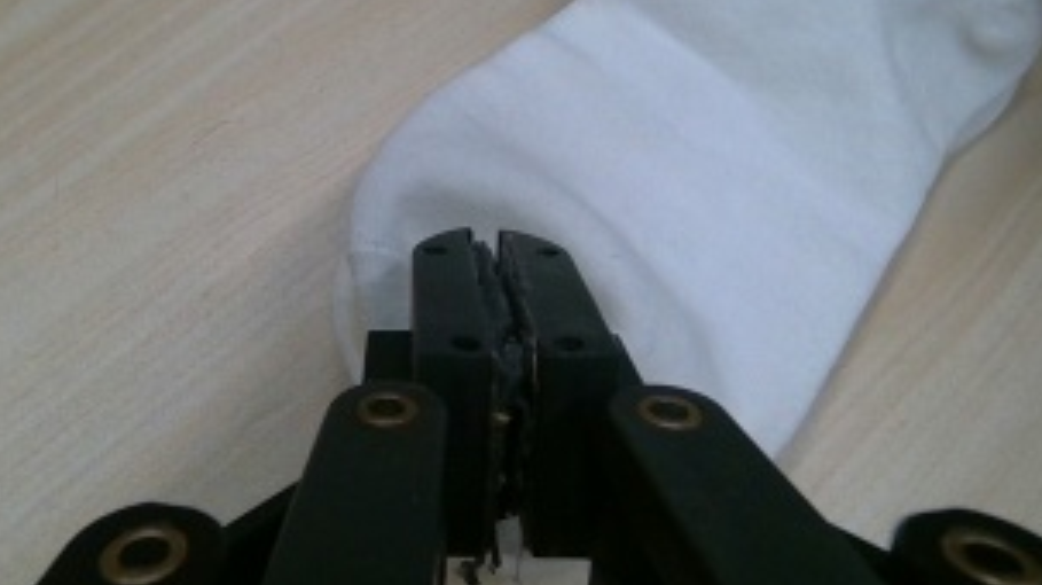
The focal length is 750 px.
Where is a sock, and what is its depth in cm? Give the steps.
Pixel: (710, 132)
Edges: (545, 25), (892, 249)
Span in pixels = sqrt((892 - 545)**2 + (249 - 25)**2) = 413 px
Physical span ~ 8.2 cm
Distance from the camera = focal length * physical span / span in pixels = 750 * 8.2 / 413 = 14.9 cm
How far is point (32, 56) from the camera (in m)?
0.161
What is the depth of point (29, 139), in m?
0.152
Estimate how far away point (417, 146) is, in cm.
12.3
